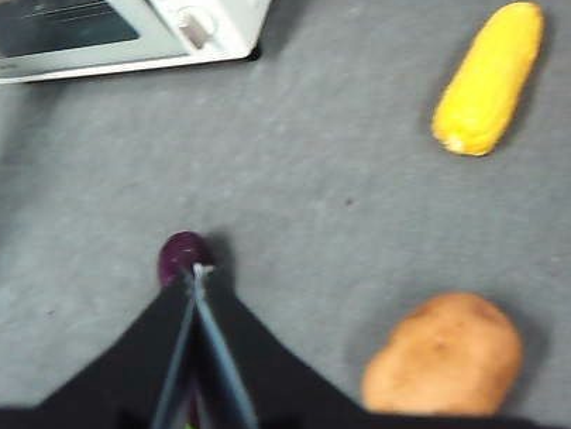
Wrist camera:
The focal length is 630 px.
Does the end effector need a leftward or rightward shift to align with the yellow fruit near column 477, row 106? right
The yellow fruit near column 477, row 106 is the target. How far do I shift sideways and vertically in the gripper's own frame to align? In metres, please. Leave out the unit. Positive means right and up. [0.183, -0.046]
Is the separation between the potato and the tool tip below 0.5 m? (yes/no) yes
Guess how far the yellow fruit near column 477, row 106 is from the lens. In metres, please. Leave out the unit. 0.422
